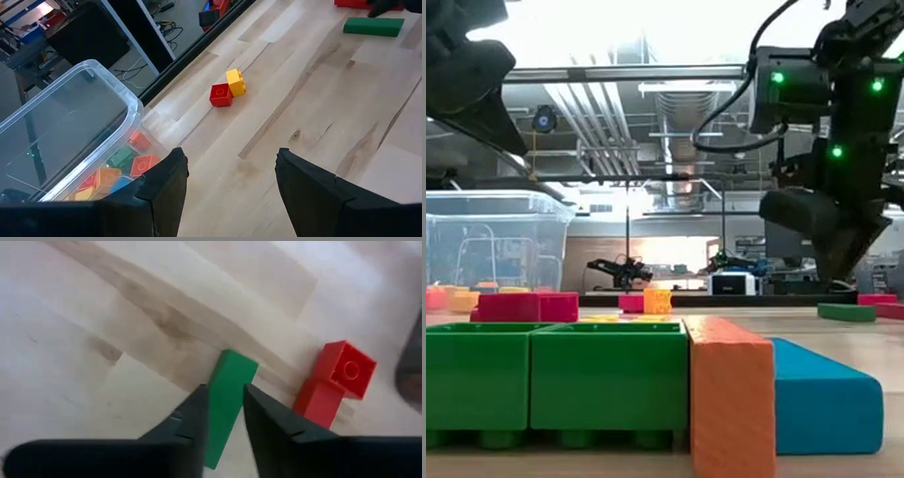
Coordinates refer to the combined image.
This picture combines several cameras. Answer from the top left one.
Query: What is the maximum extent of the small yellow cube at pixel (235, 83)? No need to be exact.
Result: 0.05 meters
